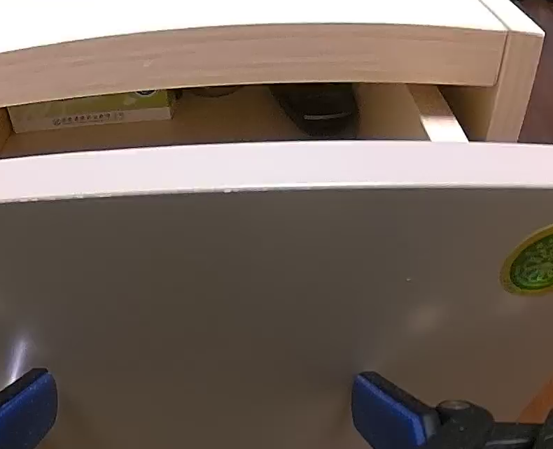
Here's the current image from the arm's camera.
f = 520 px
Checking: how far is the point at x=24, y=71 from my camera right now? In m, please. Answer: 0.163
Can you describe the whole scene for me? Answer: A light-wood piece of furniture with a pale top has its drawer pulled partly open, showing a green and pale box on the left and a shiny black object further right. The drawer's front looks greyish brown below a pale top edge, with a round green and yellow sticker towards the right. Two dark gripper fingers with blue pads reach in along the bottom.
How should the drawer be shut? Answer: Push its front gently and evenly.
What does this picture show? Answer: A partly open drawer in a light-wood piece of furniture, seen from above its front, with a few items inside and blue-padded gripper fingers at the bottom of the view.
What's the camera depth reading for the round green-and-yellow sticker at x=546, y=259? In m, please. Answer: 0.115
Can you tell if the point at x=226, y=439 is closer to the camera than the point at x=542, y=192? Answer: No.
Identify the one closer to the camera: the drawer at x=148, y=291 or the point at x=486, y=62. Answer: drawer at x=148, y=291
